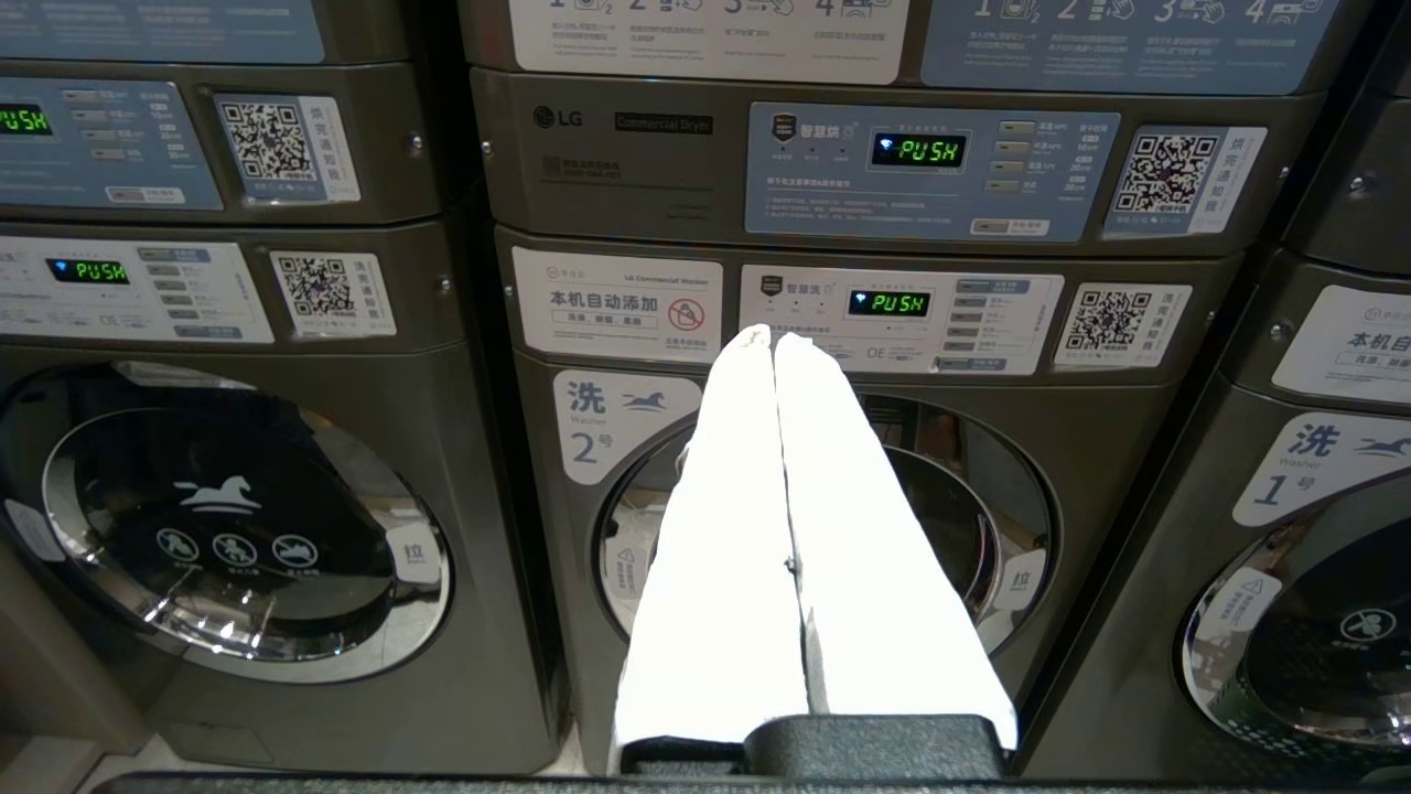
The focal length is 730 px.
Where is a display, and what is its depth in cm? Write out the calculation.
Position in the image: (898, 150)
Edge pixels: (872, 148), (964, 151)
Size in the image = sqrt((964 - 872)^2 + (151 - 148)^2) = 92 px
Physical size: about 7.1 cm
Depth = focal length * physical size / size in the image = 730 * 7.1 / 92 = 56.3 cm
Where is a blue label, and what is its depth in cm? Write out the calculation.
Position in the image: (1231, 47)
Edge pixels: (925, 47), (1316, 47)
Size in the image = 1316 - 925 = 391 px
Physical size: about 28.3 cm
Depth = focal length * physical size / size in the image = 730 * 28.3 / 391 = 52.8 cm
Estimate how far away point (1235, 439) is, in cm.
72.2
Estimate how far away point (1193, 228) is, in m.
0.60
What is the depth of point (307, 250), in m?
0.65
